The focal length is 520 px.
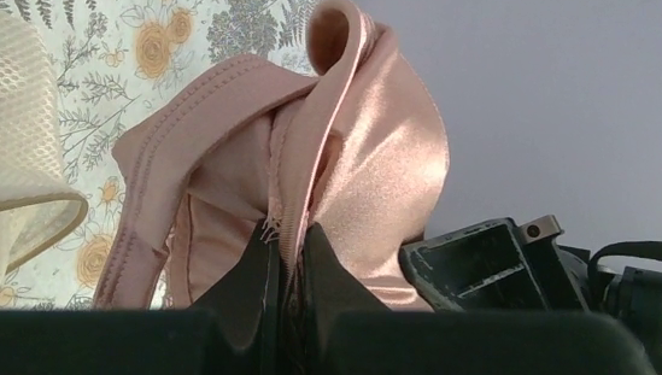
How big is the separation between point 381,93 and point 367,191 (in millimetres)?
28

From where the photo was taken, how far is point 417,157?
0.162m

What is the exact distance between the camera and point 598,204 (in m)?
0.833

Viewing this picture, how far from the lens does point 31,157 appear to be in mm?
279

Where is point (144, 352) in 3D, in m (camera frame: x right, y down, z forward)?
(-0.012, 0.010, 0.033)

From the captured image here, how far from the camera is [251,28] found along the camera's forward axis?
545mm

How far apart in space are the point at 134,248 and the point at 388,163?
0.077 metres

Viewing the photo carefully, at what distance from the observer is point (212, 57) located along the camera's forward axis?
490mm

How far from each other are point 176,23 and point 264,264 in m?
0.380

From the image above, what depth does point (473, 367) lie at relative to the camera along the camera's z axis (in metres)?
0.033

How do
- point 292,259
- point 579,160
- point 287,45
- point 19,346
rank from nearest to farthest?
point 19,346
point 292,259
point 287,45
point 579,160

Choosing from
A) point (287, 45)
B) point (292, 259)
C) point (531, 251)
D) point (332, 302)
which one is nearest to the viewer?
point (332, 302)

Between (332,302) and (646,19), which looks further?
(646,19)

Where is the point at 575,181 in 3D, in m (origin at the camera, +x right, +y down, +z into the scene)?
(0.379, -0.010, 0.826)

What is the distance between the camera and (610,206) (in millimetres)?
829

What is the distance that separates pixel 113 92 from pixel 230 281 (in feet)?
1.080

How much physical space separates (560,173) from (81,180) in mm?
709

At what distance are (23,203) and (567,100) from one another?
0.727 metres

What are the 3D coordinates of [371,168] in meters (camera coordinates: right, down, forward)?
(0.011, -0.006, 0.148)

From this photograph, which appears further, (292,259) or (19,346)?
(292,259)

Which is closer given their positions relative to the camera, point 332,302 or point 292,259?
point 332,302

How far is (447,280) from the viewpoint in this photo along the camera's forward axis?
0.224m

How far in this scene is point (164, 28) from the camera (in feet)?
1.362
